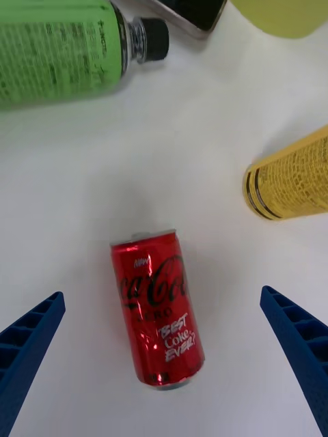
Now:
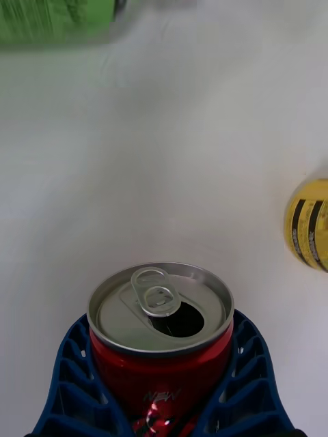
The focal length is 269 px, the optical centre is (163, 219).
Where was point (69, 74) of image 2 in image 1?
[95, 110]
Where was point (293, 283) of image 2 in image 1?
[258, 234]
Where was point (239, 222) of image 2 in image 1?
[211, 192]
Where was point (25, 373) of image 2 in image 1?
[79, 297]
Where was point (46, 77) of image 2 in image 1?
[83, 113]
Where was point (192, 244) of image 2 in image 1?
[181, 207]
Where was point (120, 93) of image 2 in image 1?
[125, 118]
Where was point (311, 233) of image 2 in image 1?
[257, 189]
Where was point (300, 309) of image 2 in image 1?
[267, 253]
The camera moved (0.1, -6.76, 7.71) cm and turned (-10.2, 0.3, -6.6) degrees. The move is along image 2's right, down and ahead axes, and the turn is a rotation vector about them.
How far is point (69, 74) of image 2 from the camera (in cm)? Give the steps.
In image 1: (95, 110)
Lens distortion: small
Corrected for the turn = (95, 110) rotated by (10.2, -0.3, 6.6) degrees = (104, 41)
Shift in x = 104 - 69 = 35 px
Pixels from centre = 104 - 163 = -59 px
Depth = (focal length * move right - pixels from centre * move ahead) / shift = (269 * 0.1 - (-59) * 7.71) / 35 = (26.9 - (-454.89)) / 35 = 481.79 / 35 = 13.8 cm
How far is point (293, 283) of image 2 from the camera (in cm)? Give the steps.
In image 1: (258, 234)
Lens distortion: small
Corrected for the turn = (258, 234) rotated by (10.2, -0.3, 6.6) degrees = (257, 197)
Shift in y = 197 - 283 = -86 px
Pixels from centre = 197 - 219 = -22 px
Depth = (focal length * move down - pixels from centre * move ahead) / shift = (269 * (-6.76) - (-22) * 7.71) / (-86) = (-1818.44 - (-169.62)) / (-86) = -1648.82 / (-86) = 19.2 cm
